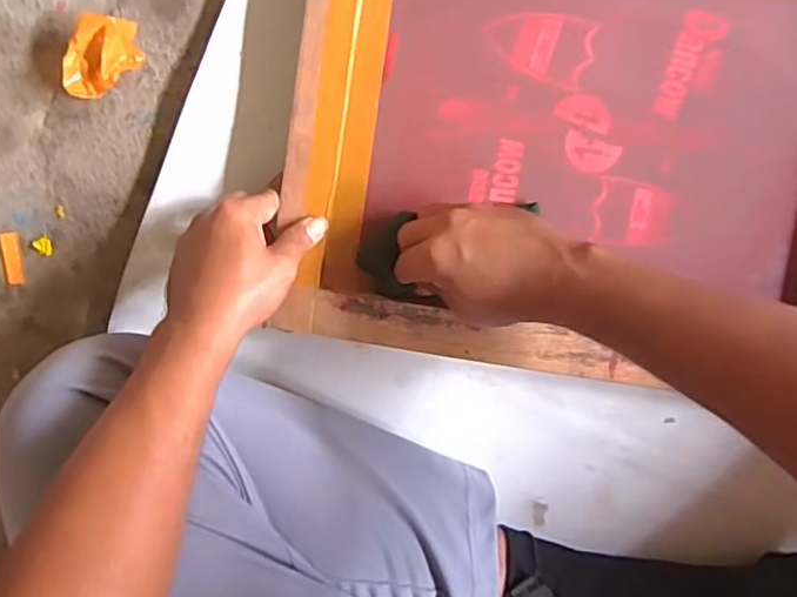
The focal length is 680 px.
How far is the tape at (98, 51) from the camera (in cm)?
55.8
